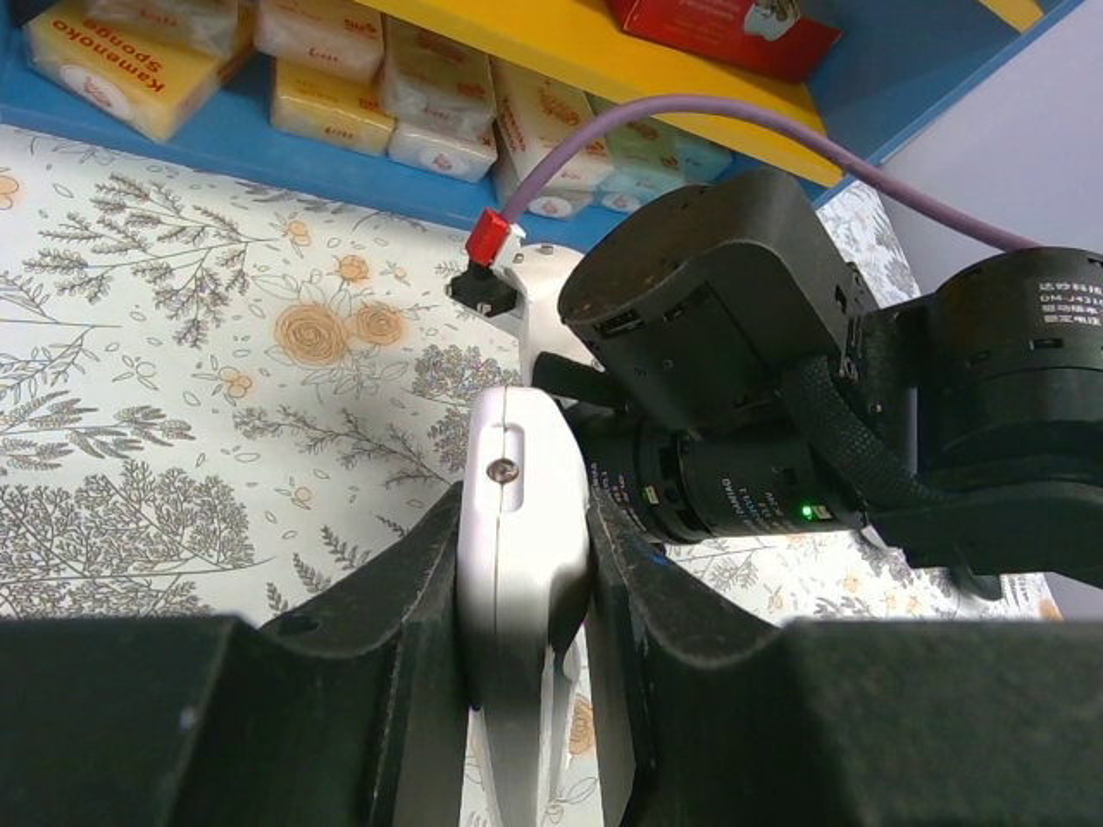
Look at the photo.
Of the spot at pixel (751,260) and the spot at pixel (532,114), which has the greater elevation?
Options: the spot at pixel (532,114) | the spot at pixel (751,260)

the spot at pixel (751,260)

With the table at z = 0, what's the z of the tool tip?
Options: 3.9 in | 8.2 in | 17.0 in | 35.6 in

8.2 in

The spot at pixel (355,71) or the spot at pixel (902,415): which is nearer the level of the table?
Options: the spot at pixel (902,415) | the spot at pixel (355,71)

the spot at pixel (355,71)

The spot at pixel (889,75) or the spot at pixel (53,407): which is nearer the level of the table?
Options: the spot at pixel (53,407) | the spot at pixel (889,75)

the spot at pixel (53,407)

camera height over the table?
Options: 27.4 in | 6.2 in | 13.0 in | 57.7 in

13.0 in

